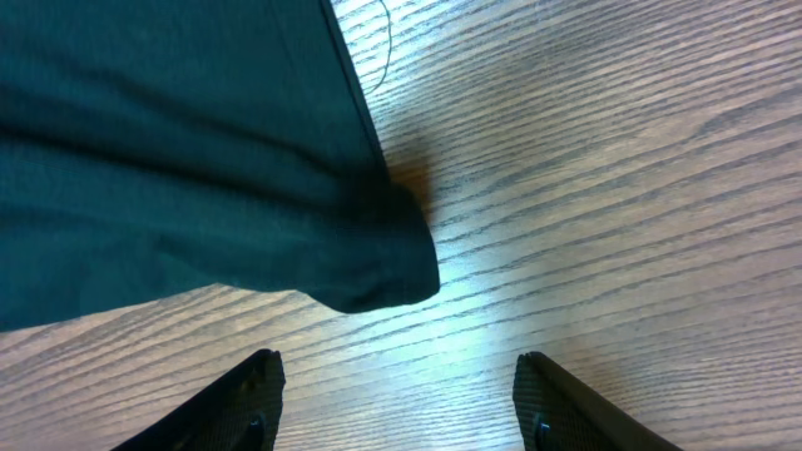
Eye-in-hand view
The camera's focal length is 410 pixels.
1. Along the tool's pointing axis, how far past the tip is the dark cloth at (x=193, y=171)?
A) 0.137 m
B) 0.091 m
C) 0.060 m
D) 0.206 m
B) 0.091 m
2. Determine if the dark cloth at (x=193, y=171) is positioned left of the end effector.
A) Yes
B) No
A) Yes
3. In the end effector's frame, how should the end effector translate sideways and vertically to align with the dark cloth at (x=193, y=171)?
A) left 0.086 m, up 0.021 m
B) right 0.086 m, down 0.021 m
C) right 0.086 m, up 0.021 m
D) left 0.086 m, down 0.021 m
A) left 0.086 m, up 0.021 m
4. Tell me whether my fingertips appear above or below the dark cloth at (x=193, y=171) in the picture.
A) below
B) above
A) below
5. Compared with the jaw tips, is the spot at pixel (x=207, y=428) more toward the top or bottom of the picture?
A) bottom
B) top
A) bottom
